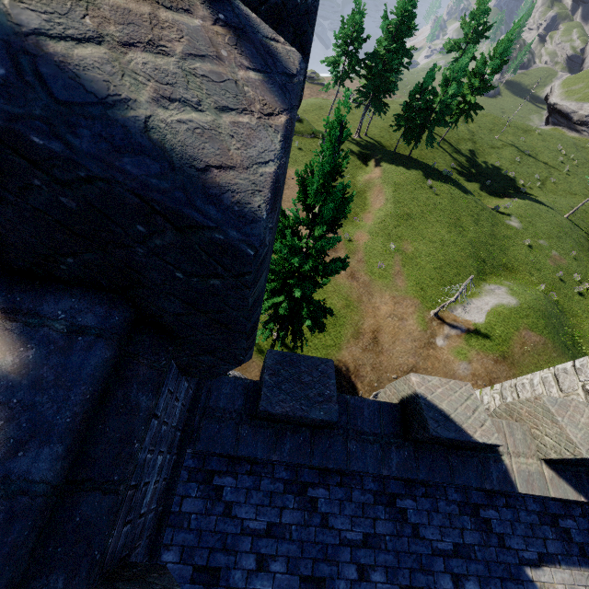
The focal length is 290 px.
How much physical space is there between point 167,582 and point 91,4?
2.47 m

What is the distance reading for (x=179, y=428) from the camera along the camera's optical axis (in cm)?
261

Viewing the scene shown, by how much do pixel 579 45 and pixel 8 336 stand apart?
383ft

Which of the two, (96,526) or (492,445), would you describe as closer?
(96,526)

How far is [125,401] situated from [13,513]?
50 cm

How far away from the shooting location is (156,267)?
103cm

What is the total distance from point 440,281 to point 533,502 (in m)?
19.1

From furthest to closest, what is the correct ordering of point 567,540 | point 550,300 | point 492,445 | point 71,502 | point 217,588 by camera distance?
1. point 550,300
2. point 567,540
3. point 217,588
4. point 492,445
5. point 71,502

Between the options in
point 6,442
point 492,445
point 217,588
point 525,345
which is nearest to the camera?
point 6,442

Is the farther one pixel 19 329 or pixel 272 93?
pixel 272 93

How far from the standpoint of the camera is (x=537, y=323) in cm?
2130

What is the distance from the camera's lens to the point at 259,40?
4.49 feet

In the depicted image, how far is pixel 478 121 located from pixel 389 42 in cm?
2701

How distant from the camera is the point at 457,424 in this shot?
5301mm

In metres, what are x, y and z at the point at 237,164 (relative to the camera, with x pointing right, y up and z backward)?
(-0.19, 0.43, -0.97)

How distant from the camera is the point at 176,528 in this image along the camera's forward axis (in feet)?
19.4

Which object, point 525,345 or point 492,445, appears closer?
point 492,445

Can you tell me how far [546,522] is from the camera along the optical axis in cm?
716

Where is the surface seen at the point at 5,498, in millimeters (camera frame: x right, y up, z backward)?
(-853, -603, -871)

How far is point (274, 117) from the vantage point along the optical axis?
47.1 inches

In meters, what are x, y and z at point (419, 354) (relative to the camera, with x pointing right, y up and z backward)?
(8.42, -4.07, -19.88)

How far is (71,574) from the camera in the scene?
1066mm

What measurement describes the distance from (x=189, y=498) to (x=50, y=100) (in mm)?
7426
